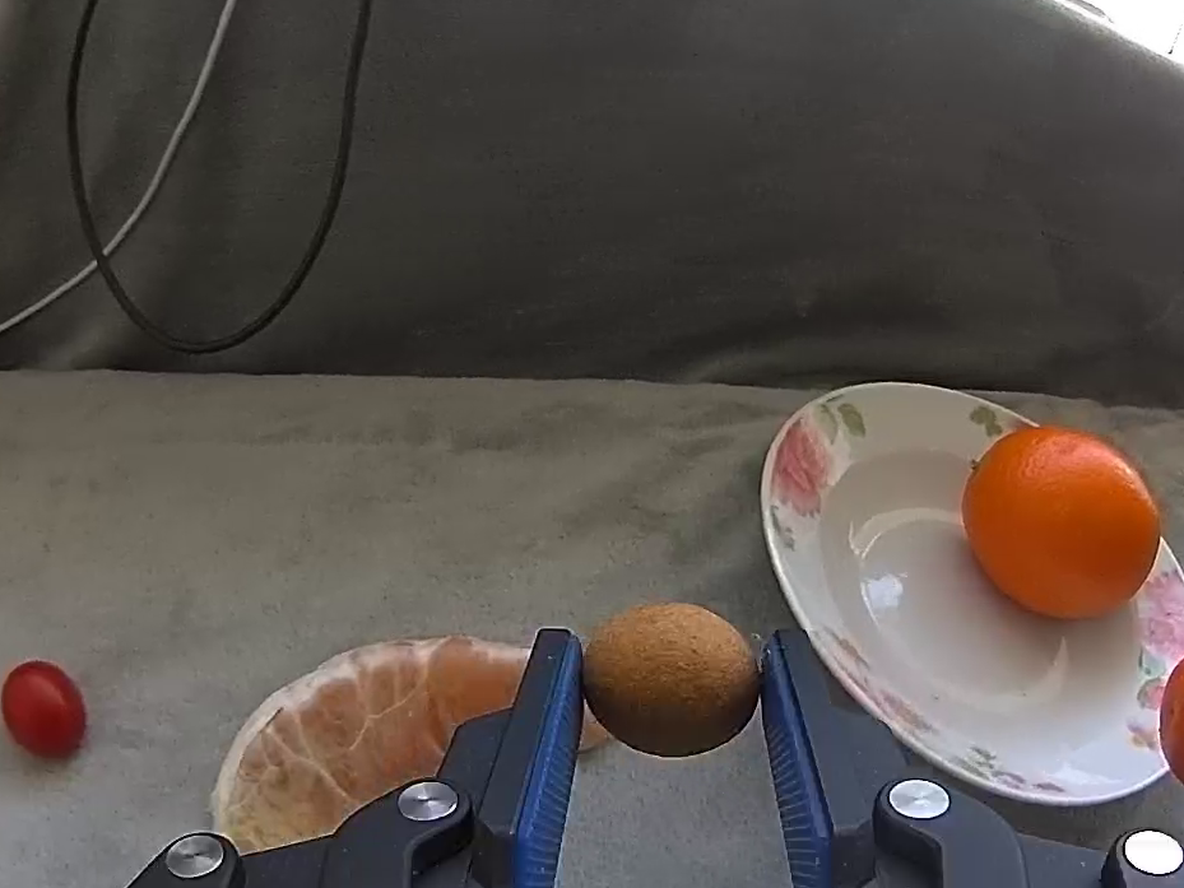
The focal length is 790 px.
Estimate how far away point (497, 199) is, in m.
0.268
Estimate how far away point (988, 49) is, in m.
0.270
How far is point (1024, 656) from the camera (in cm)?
24.9
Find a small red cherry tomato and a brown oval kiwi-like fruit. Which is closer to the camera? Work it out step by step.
Small red cherry tomato: pixel (40, 698), depth ≈ 14.1 cm
Brown oval kiwi-like fruit: pixel (671, 675), depth ≈ 11.1 cm
Compare the depths: 11.1 < 14.1
Answer: brown oval kiwi-like fruit
